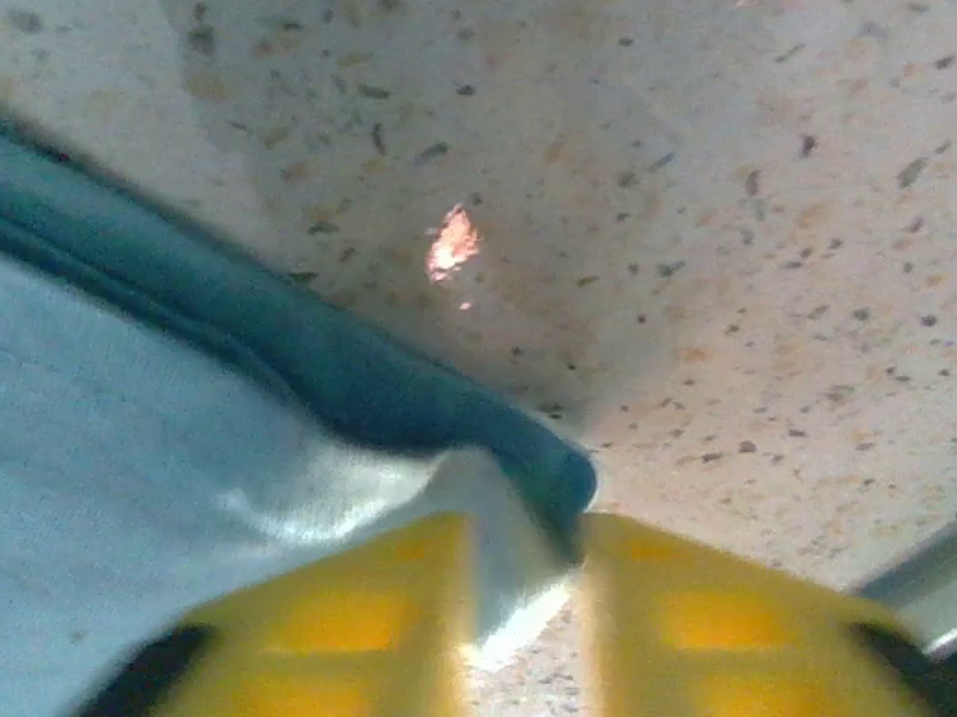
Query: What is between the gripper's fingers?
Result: The edge of a bluish fabric-like item
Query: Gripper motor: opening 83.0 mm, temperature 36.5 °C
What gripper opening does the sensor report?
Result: 83.0 mm
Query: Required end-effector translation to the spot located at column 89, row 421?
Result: Left by 53 mm / up by 18 mm / forward by 3 mm
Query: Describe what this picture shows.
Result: A gripper with two yellow fingers is at the corner of a light blue item with a darker teal edge, above a pale speckled surface with a bright reflection on it.
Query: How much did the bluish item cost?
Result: Can't tell from the photo
